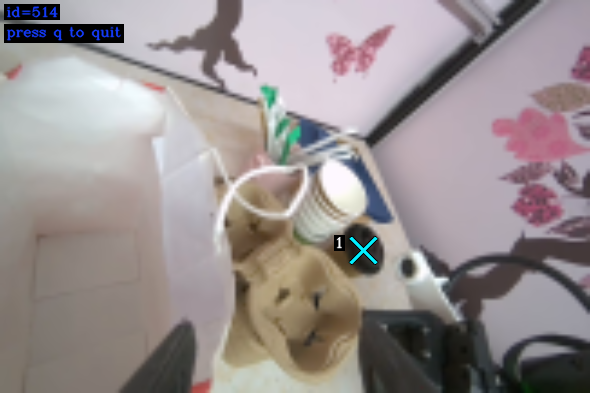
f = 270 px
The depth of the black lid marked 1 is 48.6 centimetres.
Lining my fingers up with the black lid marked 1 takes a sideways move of 16.2 centimetres to the right.
